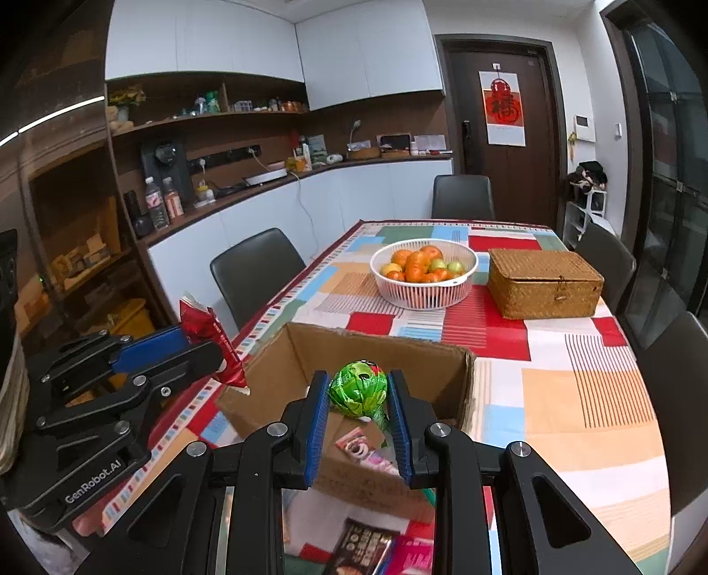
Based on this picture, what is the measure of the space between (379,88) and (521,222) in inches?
64.53

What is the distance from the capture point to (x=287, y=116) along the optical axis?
1739 millimetres

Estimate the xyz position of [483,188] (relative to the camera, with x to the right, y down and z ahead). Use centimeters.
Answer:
(76.9, -71.4, 144.3)

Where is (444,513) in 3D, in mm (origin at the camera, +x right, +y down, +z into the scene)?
(20, 48, 47)

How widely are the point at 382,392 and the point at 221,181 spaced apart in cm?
179.5

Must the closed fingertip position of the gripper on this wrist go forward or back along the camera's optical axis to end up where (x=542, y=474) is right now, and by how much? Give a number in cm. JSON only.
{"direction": "back", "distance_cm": 7.8}

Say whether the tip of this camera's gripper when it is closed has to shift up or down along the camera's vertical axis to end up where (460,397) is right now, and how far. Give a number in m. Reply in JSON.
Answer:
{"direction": "down", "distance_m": 0.069}

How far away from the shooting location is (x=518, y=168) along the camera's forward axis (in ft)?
5.91

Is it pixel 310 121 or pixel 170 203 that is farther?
pixel 310 121

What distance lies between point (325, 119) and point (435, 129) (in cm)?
93.0

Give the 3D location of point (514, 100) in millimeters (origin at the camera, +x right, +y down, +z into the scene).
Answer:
(1279, -1671, 1474)

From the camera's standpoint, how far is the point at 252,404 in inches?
11.31

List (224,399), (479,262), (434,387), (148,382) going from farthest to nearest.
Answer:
(479,262), (434,387), (224,399), (148,382)

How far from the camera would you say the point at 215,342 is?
0.13 m

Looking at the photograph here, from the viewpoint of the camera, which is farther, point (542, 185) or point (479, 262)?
point (542, 185)

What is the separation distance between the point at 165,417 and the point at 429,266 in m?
0.66

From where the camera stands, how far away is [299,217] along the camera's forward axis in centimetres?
159.7

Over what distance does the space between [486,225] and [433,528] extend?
41.62 inches

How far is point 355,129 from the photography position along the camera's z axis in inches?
76.18

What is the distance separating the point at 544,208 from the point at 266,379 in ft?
8.33

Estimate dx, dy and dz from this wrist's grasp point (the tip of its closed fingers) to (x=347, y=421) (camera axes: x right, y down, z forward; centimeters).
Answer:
(-1.7, 12.9, 23.4)

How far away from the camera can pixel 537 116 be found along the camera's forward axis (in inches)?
58.01

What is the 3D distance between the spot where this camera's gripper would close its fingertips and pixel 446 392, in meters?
0.20

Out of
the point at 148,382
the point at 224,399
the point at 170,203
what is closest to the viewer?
the point at 148,382

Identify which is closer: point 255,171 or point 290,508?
point 290,508

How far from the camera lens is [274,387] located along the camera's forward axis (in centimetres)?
32.8

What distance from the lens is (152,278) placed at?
0.84m
